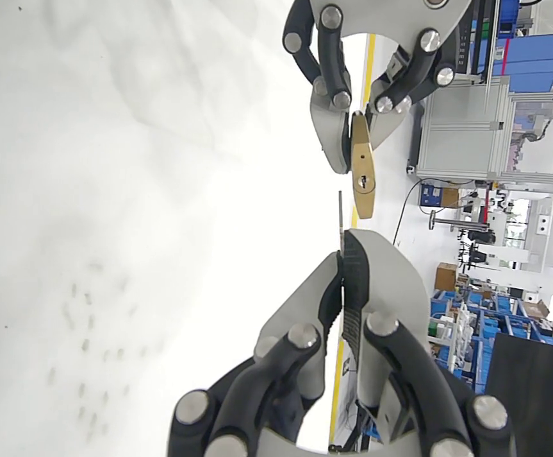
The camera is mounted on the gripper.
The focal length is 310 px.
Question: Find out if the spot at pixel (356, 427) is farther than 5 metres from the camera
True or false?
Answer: false

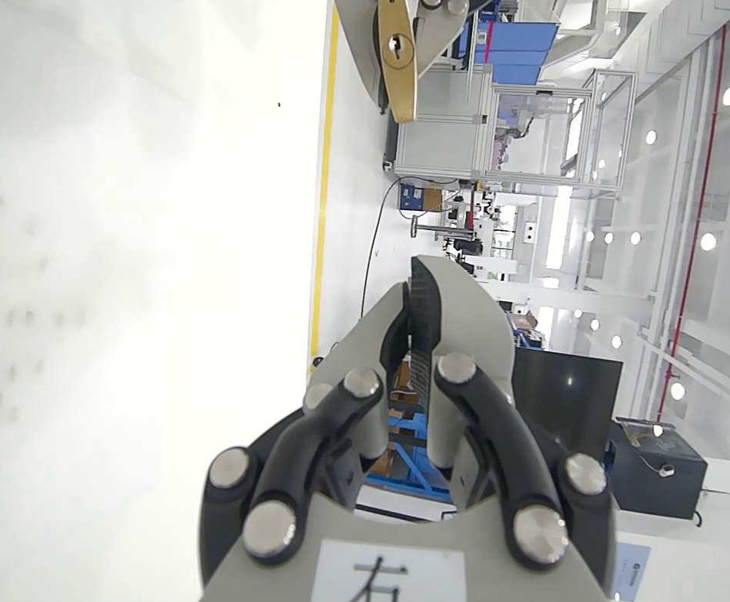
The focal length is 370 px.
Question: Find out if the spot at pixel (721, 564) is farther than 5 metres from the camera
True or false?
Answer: false

